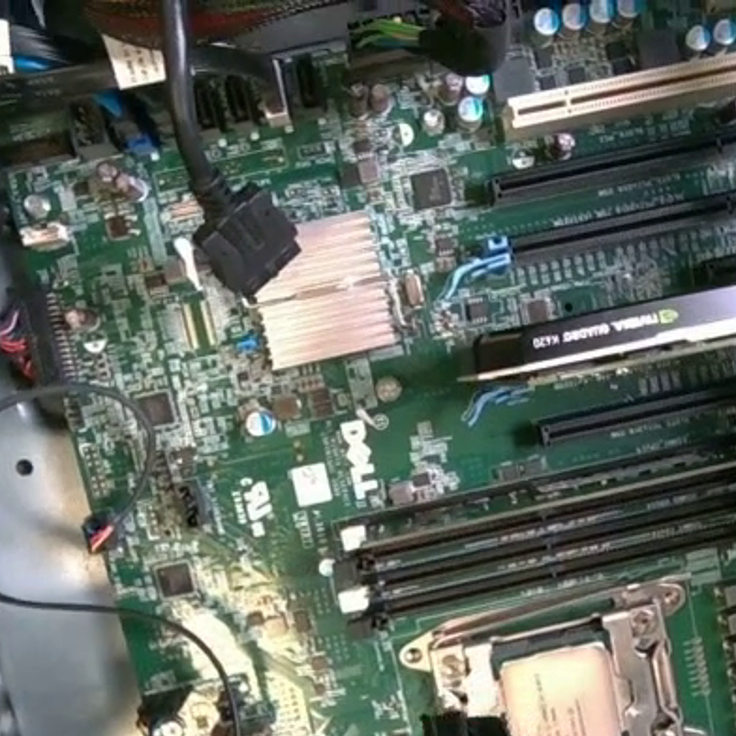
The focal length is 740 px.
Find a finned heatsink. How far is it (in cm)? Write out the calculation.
Position in the image: (325, 308)
Opposite edges: (305, 225), (335, 357)
Apparent size = √((335 − 305)² + (357 − 225)²) = 135 px
Actual size ≈ 4.3 cm
Distance = focal length × actual size / apparent size = 740 × 4.3 / 135 = 23.6 cm
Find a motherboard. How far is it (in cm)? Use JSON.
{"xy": [551, 455], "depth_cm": 25.8}
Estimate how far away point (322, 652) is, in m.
0.26
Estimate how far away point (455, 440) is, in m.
0.26
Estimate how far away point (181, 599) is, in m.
0.26
